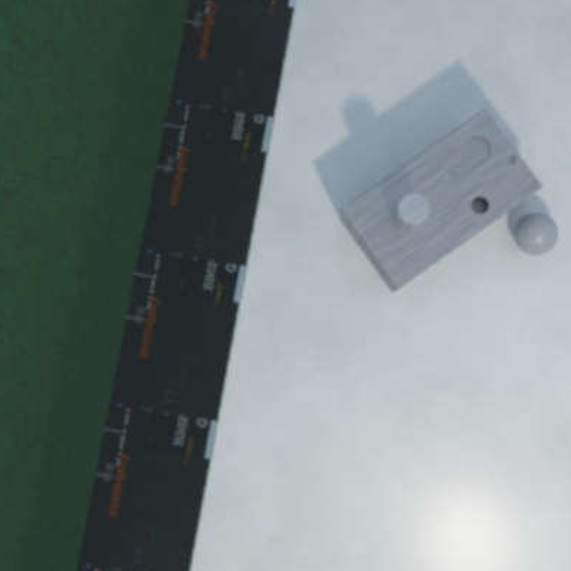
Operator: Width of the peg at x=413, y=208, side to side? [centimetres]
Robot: 3
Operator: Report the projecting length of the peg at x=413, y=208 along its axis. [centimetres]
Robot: 6
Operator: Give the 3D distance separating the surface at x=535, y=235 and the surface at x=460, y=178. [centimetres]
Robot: 9
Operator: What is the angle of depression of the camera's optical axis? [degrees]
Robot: 86
